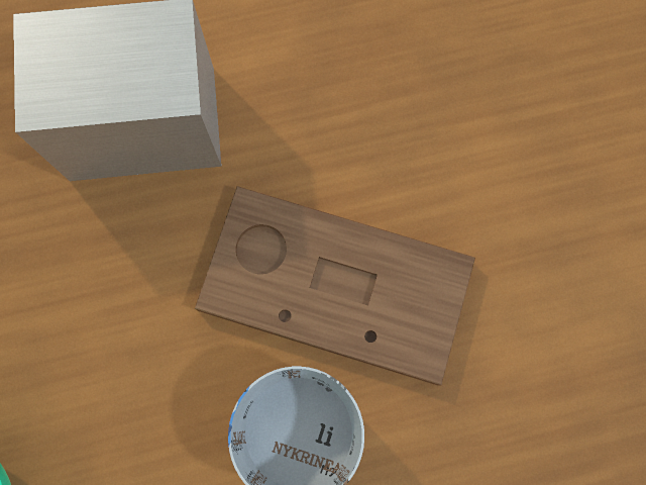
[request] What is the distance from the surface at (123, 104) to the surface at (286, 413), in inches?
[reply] 6.3
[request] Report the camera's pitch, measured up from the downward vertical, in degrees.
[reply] 13
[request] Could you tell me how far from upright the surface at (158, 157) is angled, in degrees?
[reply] 0
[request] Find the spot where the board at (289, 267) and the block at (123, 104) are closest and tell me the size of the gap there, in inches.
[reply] 0.6
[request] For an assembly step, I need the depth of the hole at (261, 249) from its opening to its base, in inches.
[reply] 0.2
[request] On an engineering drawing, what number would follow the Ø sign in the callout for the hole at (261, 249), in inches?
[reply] 1.0
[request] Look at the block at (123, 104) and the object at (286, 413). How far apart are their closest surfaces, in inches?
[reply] 4.3
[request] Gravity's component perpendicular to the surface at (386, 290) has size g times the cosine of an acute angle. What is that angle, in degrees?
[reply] 0
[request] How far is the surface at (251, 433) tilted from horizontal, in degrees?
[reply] 0
